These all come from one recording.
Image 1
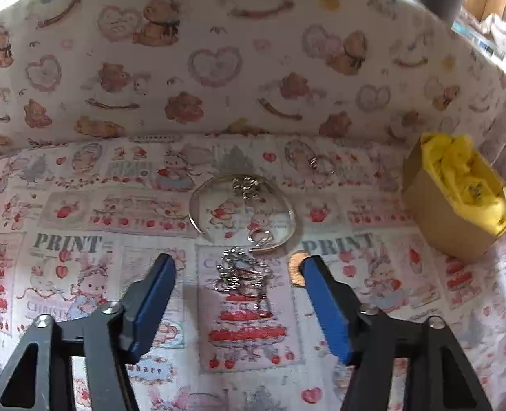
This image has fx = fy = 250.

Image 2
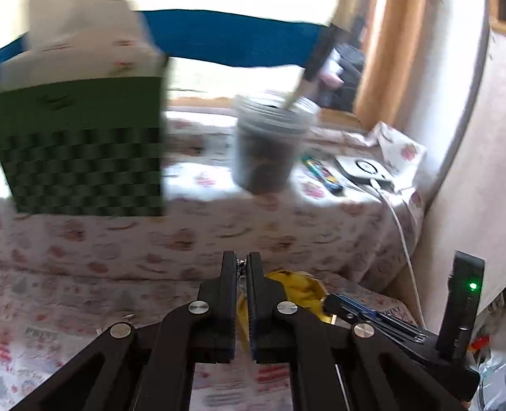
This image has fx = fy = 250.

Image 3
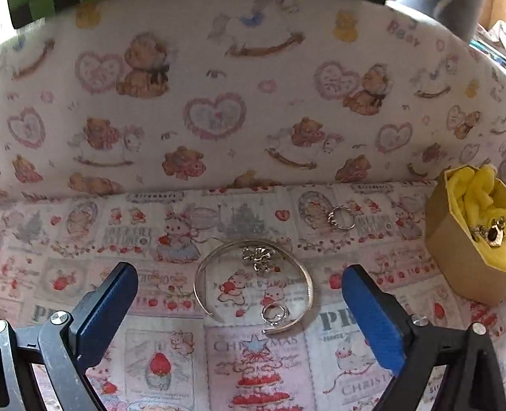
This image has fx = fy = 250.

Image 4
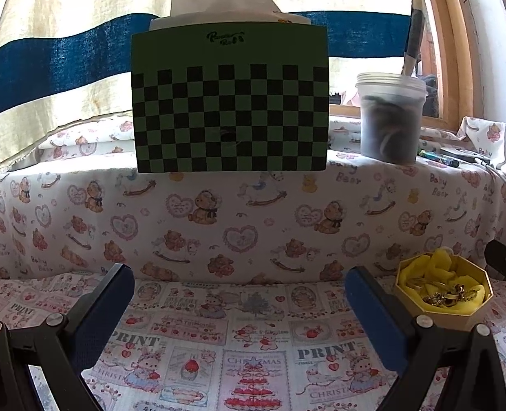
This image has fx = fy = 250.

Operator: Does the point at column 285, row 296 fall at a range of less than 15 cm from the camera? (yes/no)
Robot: no
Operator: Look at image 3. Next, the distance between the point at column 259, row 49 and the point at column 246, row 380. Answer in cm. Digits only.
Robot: 16.8
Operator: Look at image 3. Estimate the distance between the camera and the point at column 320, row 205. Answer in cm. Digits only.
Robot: 18.2
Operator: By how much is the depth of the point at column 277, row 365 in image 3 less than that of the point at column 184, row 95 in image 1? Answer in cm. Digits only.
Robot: 5.4
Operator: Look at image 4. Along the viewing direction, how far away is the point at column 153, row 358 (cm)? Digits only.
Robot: 16.9
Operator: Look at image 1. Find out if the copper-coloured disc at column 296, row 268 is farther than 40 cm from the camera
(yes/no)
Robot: no
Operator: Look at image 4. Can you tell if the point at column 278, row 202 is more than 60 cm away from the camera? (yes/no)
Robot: no
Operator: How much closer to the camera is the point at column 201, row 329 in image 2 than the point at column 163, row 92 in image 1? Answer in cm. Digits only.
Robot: 8.5
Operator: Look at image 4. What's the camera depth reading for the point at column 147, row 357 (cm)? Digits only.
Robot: 16.9
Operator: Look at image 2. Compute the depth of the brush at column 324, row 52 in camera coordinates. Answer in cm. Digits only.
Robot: 19.4
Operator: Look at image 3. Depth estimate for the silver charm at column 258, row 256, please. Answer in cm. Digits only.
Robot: 15.2
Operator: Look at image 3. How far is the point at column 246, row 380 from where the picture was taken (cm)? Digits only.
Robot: 10.4
